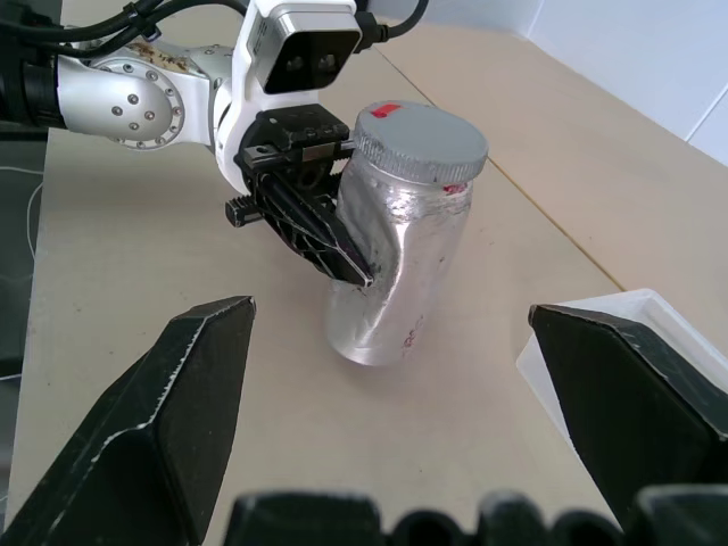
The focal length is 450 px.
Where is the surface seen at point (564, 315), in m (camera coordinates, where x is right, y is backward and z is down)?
(0.041, -0.089, 0.009)

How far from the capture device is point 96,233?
304mm

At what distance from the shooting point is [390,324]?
22.1 cm

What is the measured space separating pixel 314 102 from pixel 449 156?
0.322 feet

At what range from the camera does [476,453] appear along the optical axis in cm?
24.3

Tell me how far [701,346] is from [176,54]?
0.360 meters

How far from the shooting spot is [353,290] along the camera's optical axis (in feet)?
0.721

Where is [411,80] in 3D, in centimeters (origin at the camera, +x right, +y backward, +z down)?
(7.6, -63.1, -27.2)

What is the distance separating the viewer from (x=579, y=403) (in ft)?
0.274

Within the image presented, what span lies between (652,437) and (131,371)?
78 millimetres

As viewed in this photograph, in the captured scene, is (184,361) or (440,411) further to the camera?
(440,411)

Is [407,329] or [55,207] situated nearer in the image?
[407,329]

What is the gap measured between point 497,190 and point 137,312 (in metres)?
0.351

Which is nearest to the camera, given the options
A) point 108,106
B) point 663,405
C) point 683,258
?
point 663,405

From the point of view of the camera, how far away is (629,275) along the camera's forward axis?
0.395 metres

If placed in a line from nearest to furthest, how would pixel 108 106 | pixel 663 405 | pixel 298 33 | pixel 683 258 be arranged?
pixel 663 405
pixel 298 33
pixel 108 106
pixel 683 258

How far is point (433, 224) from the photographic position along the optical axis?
191 millimetres

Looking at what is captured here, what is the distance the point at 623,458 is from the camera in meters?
0.072

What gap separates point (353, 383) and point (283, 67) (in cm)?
16.8

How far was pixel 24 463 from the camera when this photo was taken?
0.196 m

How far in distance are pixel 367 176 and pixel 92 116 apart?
174mm

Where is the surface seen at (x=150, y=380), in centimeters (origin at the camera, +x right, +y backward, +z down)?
(-2.9, -6.4, 1.5)
